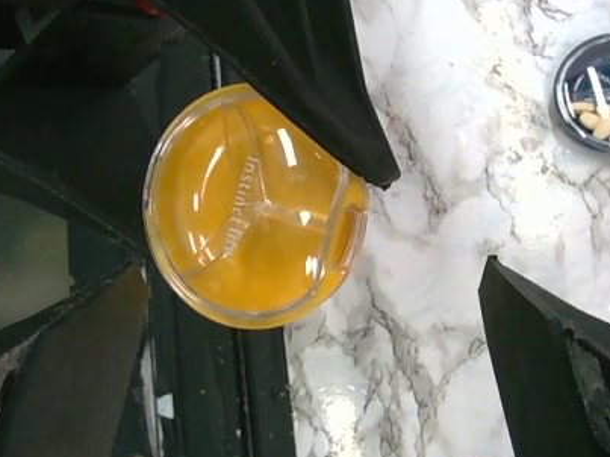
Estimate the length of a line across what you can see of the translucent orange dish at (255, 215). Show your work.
Actual size: about 7.4 cm
Opposite edges: (157, 145), (334, 290)
Apparent size = sqrt((334 - 157)^2 + (290 - 145)^2) = 229 px
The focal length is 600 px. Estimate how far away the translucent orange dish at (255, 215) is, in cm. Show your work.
Depth = focal length * actual size / apparent size = 600 * 7.4 / 229 = 19.4 cm
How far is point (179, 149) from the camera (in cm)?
19.1
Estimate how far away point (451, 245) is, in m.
0.38
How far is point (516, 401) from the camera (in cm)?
12.1
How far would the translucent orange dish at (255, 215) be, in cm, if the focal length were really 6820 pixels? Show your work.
Depth = focal length * actual size / apparent size = 6820 * 7.4 / 229 = 220.4 cm
